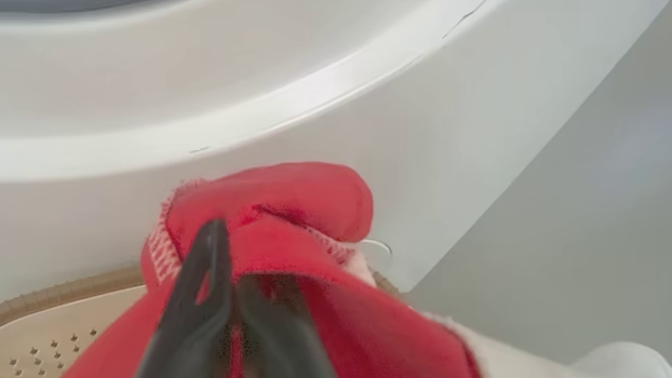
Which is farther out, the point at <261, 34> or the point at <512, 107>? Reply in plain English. Looks like the point at <512, 107>.
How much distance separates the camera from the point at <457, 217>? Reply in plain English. Roughly 42.4 cm.
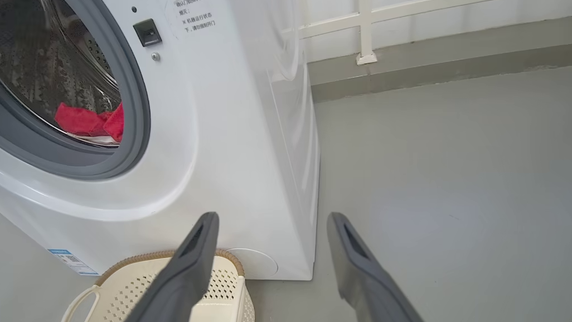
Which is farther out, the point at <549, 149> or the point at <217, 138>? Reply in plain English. Looks like the point at <549, 149>.
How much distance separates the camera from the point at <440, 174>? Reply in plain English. Roughly 67.6 cm.
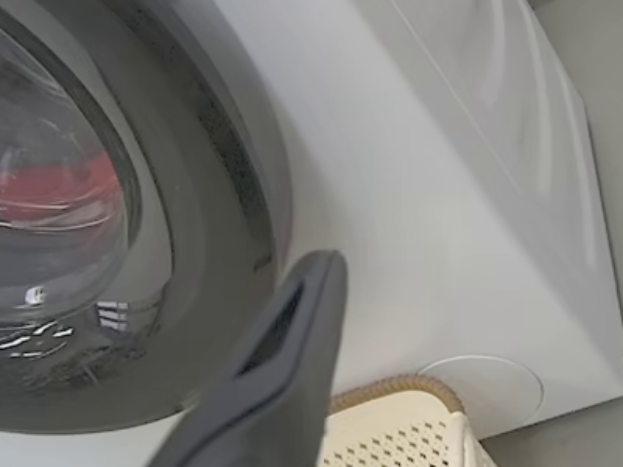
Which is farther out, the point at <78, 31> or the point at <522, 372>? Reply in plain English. Looks like the point at <522, 372>.
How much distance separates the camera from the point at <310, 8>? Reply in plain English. Roughly 40.2 cm.
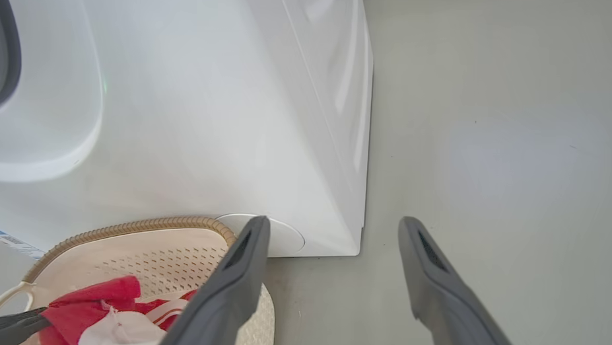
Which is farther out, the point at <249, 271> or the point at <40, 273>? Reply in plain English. Looks like the point at <40, 273>.
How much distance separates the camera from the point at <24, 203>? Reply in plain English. Roughly 39.7 cm.
